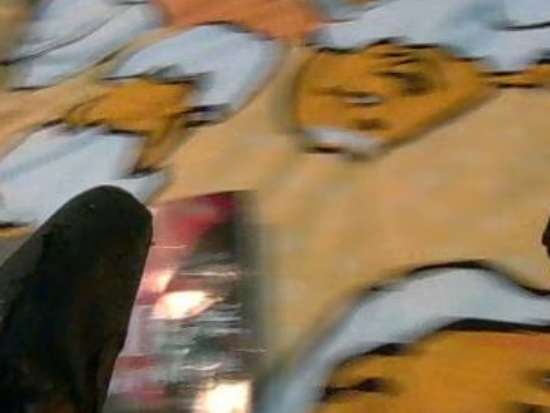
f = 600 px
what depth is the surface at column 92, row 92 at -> 0.432 metres
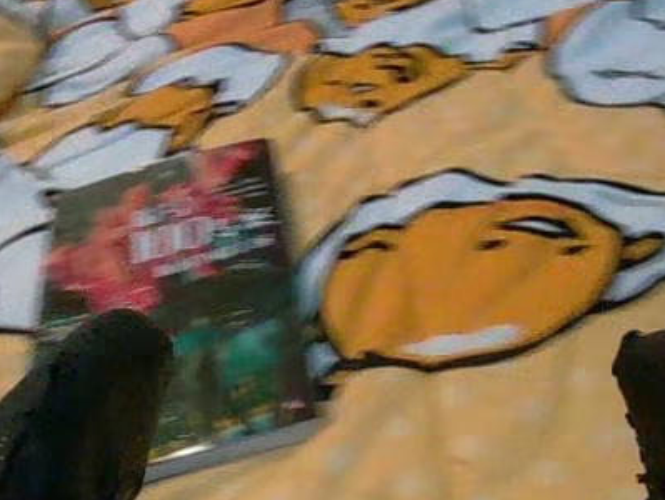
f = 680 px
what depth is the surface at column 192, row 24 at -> 0.665 metres
